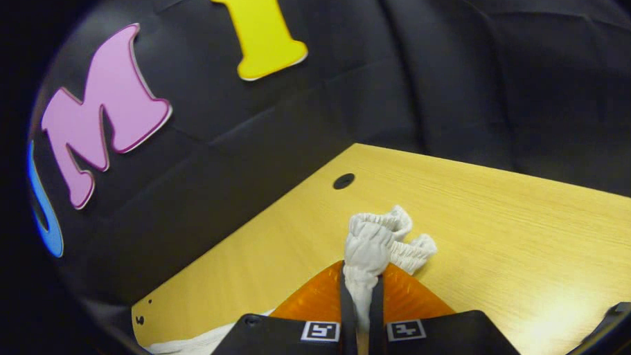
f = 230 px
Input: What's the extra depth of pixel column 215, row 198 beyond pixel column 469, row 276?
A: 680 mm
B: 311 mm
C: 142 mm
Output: B: 311 mm
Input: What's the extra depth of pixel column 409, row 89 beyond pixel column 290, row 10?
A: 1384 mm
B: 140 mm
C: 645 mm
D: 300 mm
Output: B: 140 mm
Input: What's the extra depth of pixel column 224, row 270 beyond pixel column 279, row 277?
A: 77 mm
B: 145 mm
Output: A: 77 mm
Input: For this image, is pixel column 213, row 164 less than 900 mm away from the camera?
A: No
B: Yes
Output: B: Yes
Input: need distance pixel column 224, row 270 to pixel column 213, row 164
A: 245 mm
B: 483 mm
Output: A: 245 mm
